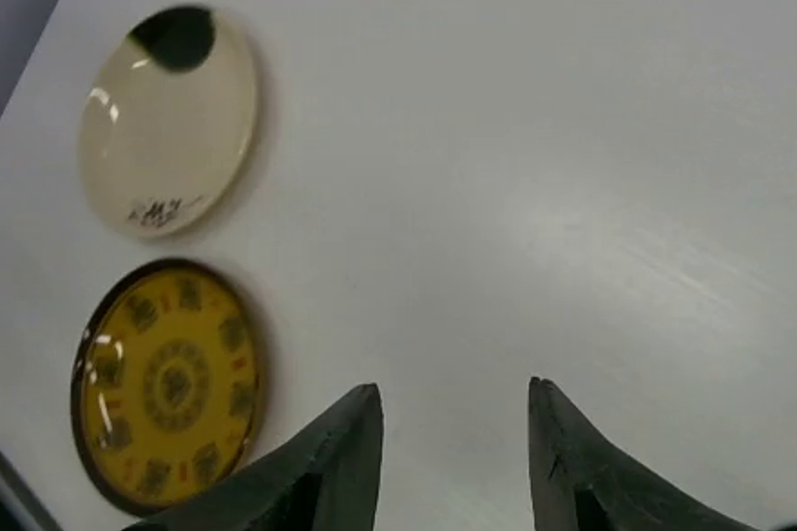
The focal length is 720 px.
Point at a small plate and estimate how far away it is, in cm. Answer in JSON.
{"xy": [172, 104], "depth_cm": 45.0}
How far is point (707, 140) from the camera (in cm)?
30.8
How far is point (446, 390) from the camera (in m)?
0.346
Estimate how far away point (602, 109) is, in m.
0.331
